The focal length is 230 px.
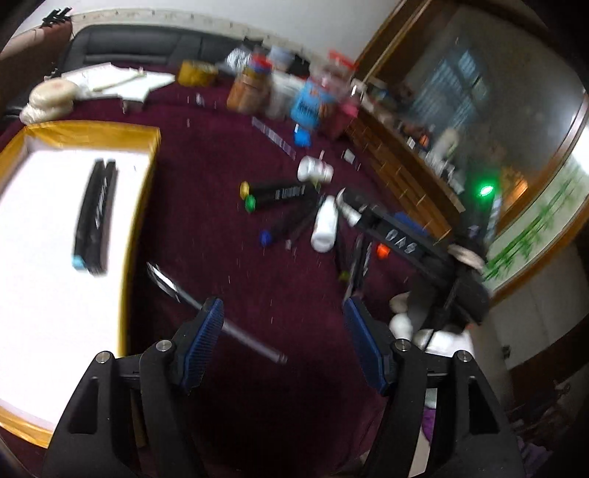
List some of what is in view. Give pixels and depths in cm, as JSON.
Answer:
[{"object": "gold-rimmed white tray", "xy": [140, 206], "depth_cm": 16.8}, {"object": "thin silver pen", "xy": [248, 341], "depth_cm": 17.8}]

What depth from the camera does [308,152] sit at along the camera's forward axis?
45.8 cm

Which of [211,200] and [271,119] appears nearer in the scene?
[211,200]

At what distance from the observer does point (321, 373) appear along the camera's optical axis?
0.187 metres

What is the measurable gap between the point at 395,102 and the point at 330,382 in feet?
4.890

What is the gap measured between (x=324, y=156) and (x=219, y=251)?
1.223ft

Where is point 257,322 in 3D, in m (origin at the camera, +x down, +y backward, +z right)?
(0.072, -0.192, -0.023)

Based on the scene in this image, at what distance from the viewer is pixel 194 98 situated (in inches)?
15.87

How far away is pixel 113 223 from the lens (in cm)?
17.2

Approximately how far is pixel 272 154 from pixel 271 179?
0.079 meters

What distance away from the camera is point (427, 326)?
0.143 meters

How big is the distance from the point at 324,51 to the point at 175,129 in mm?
1748

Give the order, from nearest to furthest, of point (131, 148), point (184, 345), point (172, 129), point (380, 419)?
point (184, 345), point (380, 419), point (131, 148), point (172, 129)

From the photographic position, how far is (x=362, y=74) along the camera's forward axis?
1283 millimetres

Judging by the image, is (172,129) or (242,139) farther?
(242,139)

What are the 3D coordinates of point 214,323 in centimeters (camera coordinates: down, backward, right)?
(3.9, -10.0, -3.3)

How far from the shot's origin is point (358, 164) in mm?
547

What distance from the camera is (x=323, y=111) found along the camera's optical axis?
18.66 inches
